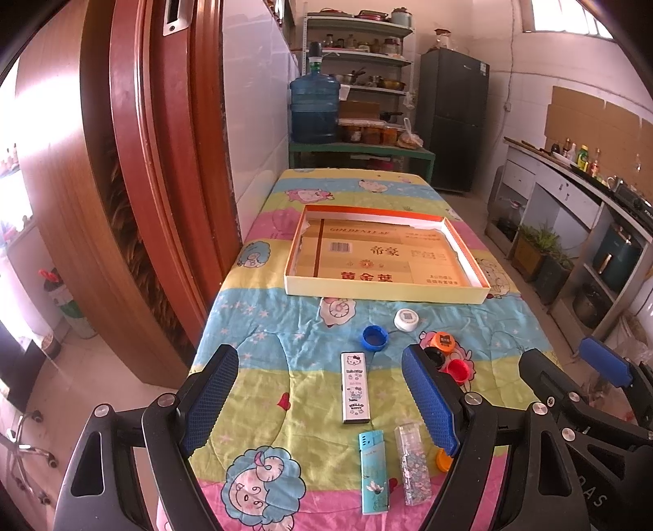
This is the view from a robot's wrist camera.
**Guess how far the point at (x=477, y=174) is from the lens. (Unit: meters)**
It's roughly 2.141 meters from the lens.

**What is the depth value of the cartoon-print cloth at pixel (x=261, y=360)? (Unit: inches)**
10.4 inches from the camera.

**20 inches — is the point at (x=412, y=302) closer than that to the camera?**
Yes.

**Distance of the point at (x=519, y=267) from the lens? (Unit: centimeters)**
Looks like 122.5 centimeters.

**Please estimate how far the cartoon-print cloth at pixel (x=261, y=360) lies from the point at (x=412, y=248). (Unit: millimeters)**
It's about 317 millimeters.

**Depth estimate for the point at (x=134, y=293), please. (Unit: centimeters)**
It's roughly 40.9 centimeters from the lens.

